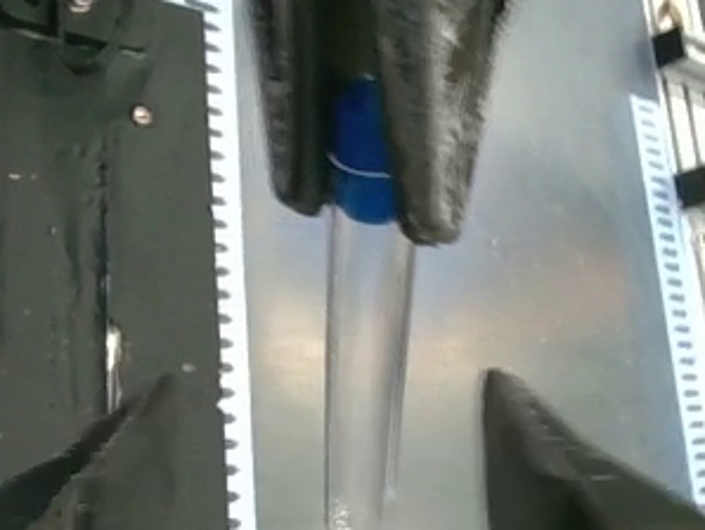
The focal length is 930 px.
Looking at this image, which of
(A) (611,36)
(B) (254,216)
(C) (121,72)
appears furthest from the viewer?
(A) (611,36)

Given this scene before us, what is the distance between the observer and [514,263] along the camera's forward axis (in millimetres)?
541

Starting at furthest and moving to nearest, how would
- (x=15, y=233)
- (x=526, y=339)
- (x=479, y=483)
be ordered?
(x=526, y=339) > (x=479, y=483) > (x=15, y=233)

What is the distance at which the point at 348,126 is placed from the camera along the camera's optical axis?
0.363ft

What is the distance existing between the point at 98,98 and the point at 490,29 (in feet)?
1.001

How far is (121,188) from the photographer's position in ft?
1.277

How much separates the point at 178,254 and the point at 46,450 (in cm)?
29.7

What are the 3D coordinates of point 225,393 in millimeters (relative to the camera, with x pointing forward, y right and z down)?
(398, -55, 56)

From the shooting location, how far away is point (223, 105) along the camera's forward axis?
0.435 metres

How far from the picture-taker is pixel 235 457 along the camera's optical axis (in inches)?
15.48

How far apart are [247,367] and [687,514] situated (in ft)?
1.078

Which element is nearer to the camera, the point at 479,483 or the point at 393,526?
the point at 393,526

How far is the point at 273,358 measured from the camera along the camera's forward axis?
1.374 feet

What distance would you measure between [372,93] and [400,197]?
0.013m

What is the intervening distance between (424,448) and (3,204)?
23.1 centimetres

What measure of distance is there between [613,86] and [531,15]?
8.7 cm

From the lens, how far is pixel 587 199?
60.4 cm

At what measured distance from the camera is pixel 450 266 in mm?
506

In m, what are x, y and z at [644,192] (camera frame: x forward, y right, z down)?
(0.650, 0.204, -0.050)

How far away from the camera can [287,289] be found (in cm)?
43.3

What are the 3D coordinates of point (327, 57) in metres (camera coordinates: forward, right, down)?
(0.107, -0.003, -0.024)

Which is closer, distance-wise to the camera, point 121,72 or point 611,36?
point 121,72

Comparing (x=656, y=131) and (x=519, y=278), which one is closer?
(x=519, y=278)
